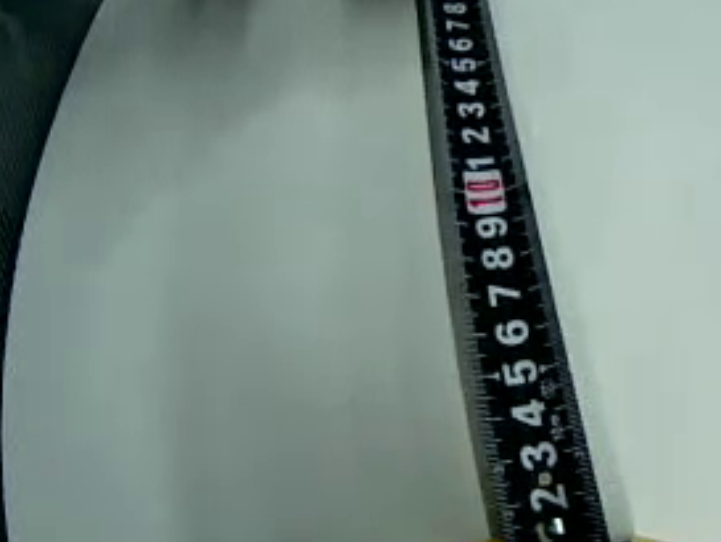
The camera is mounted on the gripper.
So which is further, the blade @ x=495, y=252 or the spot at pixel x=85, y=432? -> The spot at pixel x=85, y=432
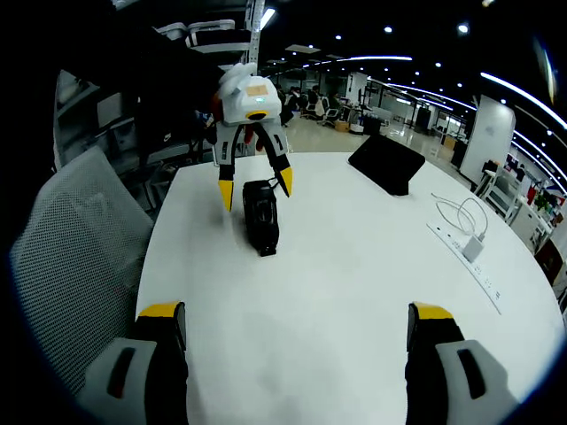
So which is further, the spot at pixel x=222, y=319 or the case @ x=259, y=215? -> The case @ x=259, y=215
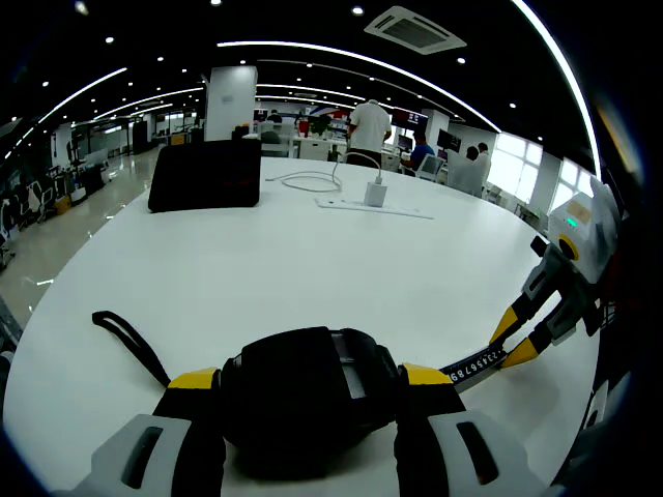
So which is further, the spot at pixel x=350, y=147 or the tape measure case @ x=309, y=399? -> The spot at pixel x=350, y=147
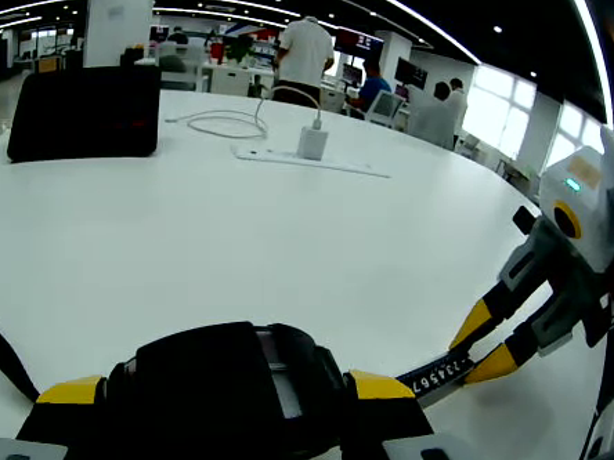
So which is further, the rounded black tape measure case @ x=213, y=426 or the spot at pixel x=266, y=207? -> The spot at pixel x=266, y=207
